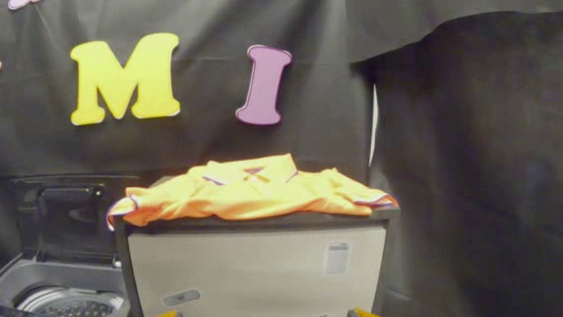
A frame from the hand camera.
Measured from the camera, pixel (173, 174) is 97.3 centimetres away.
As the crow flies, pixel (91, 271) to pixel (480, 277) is 90.7 centimetres.
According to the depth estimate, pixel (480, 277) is 58.5 centimetres from the camera.
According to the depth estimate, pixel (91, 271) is 57.8 centimetres from the camera.
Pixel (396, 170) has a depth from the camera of 91.8 centimetres.
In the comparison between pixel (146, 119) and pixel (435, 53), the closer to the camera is pixel (435, 53).
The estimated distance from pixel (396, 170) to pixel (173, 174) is 69.3 centimetres.
